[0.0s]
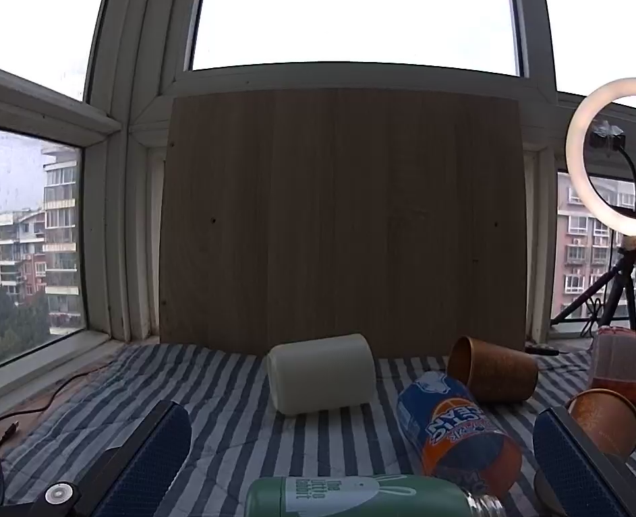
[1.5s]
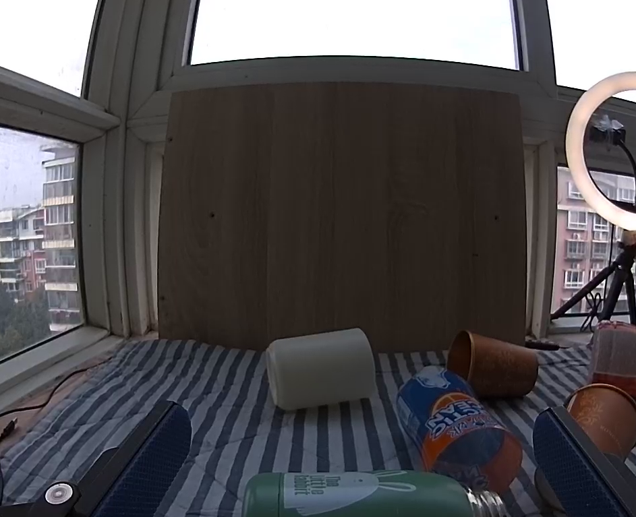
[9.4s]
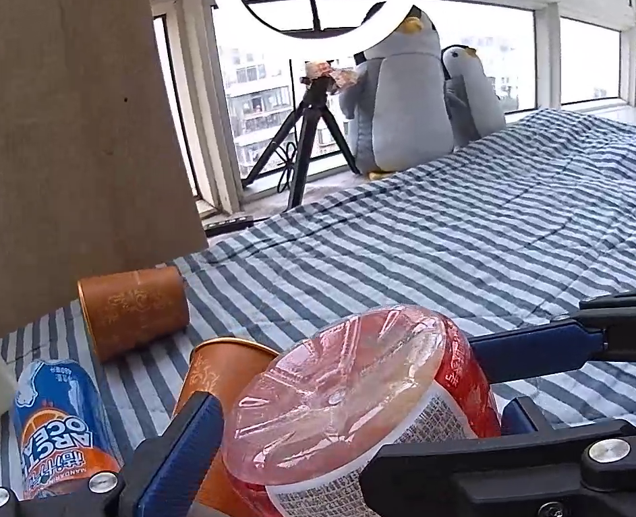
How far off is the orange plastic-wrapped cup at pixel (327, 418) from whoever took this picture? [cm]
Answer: Depth: 9.4 centimetres.
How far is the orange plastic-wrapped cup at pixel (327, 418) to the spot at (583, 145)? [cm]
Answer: That's roughly 71.6 centimetres.
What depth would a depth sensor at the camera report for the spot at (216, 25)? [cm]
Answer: Depth: 51.9 centimetres.
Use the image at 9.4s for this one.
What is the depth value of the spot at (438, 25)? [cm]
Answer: Its depth is about 73.3 centimetres.
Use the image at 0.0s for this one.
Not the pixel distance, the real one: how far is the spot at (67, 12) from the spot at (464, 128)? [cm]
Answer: They're about 67.3 centimetres apart.
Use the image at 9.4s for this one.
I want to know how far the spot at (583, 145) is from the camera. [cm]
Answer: About 59.5 centimetres from the camera.
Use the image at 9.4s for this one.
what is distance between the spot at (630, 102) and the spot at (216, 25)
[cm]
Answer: The distance is about 160.8 centimetres.
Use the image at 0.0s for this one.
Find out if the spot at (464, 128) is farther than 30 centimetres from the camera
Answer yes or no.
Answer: yes
